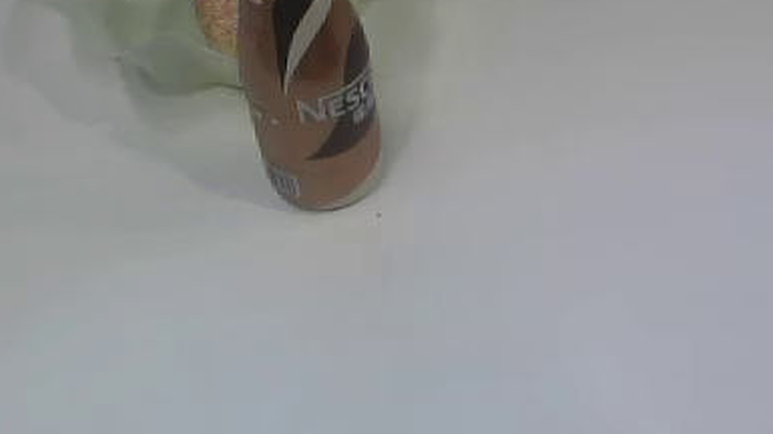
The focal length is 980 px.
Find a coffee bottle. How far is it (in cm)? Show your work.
Position in the image: (304, 49)
Endpoints: (237, 56), (364, 37)
Size in the image = sqrt((364 - 237)**2 + (56 - 37)**2) = 128 px
Physical size ~ 5.4 cm
Distance = focal length * physical size / size in the image = 980 * 5.4 / 128 = 41.3 cm
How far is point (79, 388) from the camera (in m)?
0.42
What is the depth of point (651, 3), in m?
0.55
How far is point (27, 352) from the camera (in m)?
0.43
